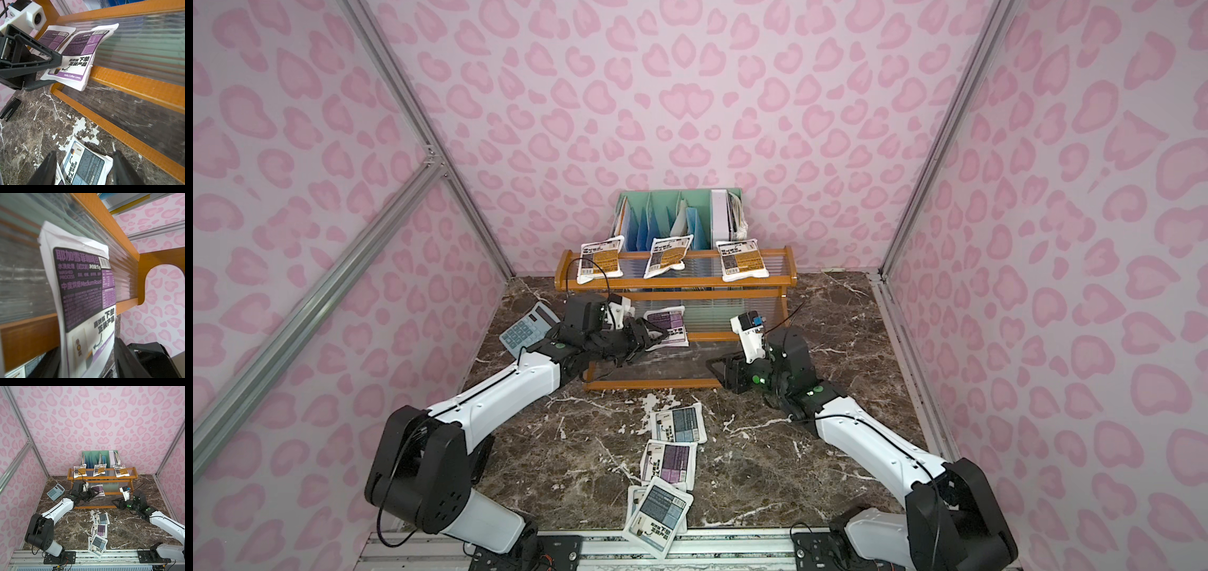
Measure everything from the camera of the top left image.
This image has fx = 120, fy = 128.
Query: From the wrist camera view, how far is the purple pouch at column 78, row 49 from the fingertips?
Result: 15.1 cm
